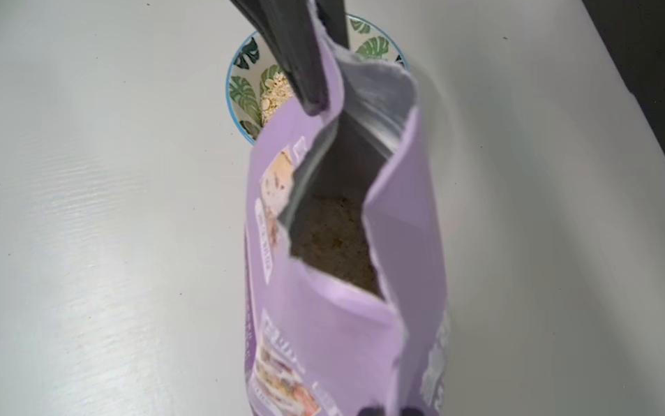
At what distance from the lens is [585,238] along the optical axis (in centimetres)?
32.0

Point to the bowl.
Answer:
[248,78]

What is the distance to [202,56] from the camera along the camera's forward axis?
1.289ft

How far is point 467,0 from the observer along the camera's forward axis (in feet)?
1.346

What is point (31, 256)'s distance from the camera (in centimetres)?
33.3

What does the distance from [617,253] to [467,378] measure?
5.46 inches

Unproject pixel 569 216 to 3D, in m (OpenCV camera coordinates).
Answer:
(0.174, 0.006, 0.327)

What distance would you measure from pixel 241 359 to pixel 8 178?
0.678ft

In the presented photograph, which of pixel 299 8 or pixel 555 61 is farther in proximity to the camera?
pixel 555 61

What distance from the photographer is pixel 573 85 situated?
1.216 ft

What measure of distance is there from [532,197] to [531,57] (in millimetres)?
127

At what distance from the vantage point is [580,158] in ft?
1.130

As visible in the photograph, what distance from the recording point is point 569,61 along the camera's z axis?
14.97 inches

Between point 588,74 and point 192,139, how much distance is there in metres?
0.329

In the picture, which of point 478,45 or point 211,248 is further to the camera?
point 478,45

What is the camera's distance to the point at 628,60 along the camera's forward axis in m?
0.352

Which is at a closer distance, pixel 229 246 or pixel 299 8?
pixel 299 8

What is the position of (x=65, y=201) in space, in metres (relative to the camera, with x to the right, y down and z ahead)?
(-0.180, -0.006, 0.348)

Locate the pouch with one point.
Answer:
[345, 354]
